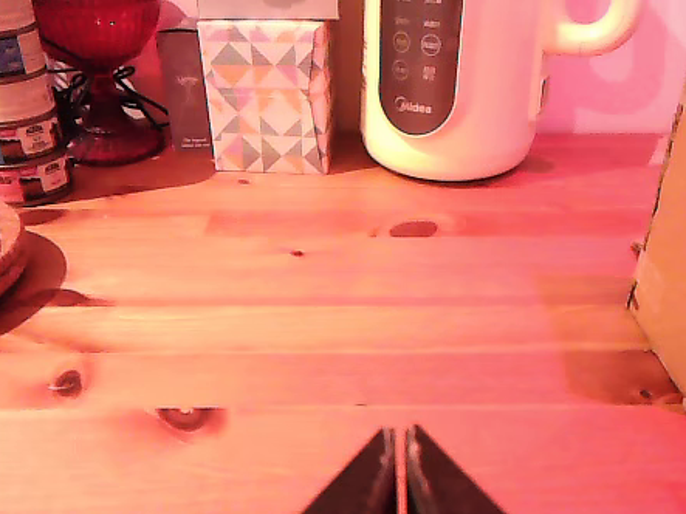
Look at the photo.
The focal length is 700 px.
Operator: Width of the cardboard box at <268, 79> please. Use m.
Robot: 0.100 m
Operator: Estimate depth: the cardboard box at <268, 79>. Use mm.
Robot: 570 mm
